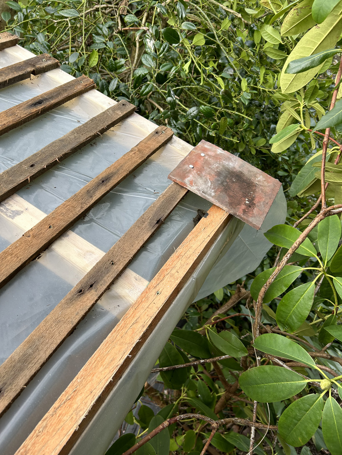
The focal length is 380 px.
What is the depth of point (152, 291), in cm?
78.1
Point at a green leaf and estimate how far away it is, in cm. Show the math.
Pixel: (271, 383)
Edges: (239, 383), (306, 384)
Span in the image = √((306 - 239)² + (384 - 383)²) = 67 px
Actual span ≈ 13.0 cm
Distance from the camera = focal length × actual span / span in the image = 380 × 13.0 / 67 = 73.7 cm
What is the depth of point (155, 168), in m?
1.035
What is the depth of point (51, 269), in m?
0.781
